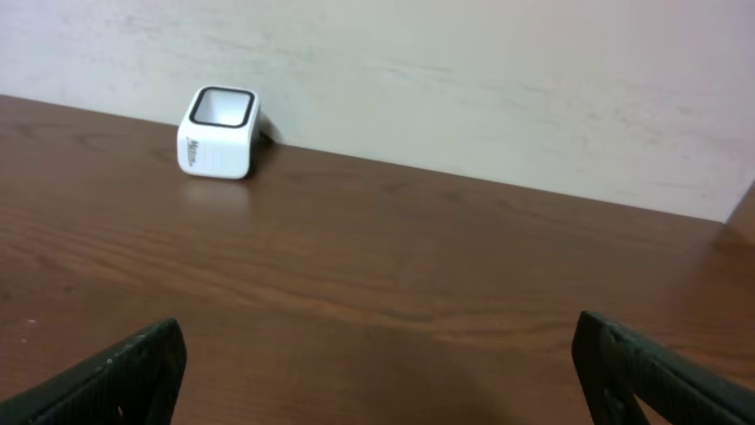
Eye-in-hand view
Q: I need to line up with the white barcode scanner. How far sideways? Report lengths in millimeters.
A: left 189
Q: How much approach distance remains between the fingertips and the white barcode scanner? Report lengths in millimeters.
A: 384
